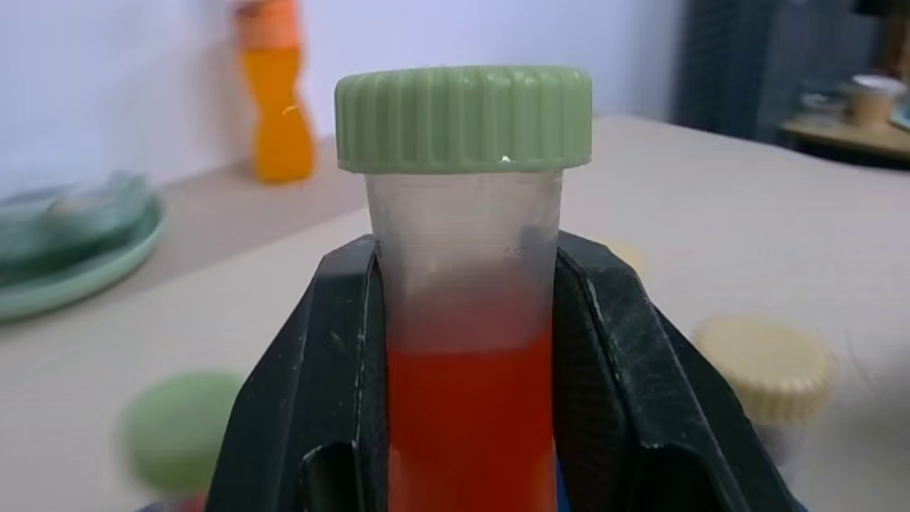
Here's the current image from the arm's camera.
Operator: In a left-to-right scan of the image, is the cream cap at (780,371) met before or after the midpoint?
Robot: after
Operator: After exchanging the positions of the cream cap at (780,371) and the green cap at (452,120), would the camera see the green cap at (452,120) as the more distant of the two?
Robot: yes
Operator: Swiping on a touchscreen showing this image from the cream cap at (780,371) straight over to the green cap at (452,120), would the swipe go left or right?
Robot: left
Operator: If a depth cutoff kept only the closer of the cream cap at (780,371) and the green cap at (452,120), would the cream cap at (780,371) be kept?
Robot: no
